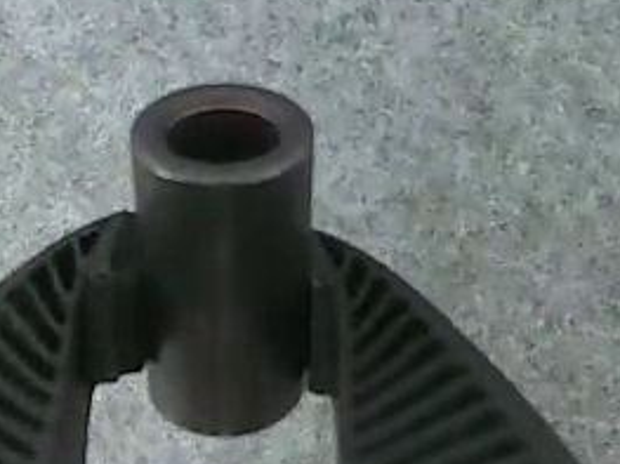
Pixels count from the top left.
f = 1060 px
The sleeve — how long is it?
0.043 m.
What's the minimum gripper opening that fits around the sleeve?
0.019 m.
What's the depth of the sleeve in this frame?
0.110 m.
